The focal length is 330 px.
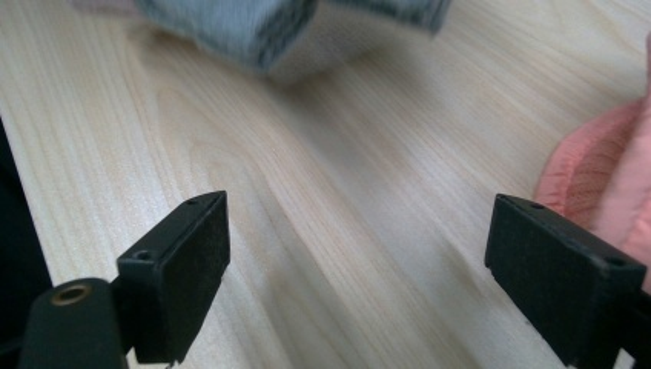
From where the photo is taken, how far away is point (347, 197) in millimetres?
127

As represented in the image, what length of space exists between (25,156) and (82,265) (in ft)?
0.208

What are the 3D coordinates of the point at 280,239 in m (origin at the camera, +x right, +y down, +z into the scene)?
(-0.016, 0.020, 0.123)

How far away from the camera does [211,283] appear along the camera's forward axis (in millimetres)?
80

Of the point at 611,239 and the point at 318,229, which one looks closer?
the point at 611,239

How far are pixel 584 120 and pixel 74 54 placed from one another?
9.37 inches

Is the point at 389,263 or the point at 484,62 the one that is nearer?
the point at 389,263

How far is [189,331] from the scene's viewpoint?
69 millimetres

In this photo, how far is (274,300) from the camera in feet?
0.374

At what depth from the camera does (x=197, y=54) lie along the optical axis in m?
0.163

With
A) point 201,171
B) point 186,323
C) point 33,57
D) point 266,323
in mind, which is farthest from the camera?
point 33,57

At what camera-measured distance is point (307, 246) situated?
12.1 centimetres

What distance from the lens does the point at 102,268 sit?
12.3cm

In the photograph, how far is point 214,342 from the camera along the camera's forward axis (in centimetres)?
11.0

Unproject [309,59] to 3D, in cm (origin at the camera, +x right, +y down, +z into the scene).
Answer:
(-0.7, -5.8, 15.6)

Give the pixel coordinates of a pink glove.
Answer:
[607, 177]

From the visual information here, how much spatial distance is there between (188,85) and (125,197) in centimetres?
5.8

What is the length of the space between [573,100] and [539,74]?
0.68 inches
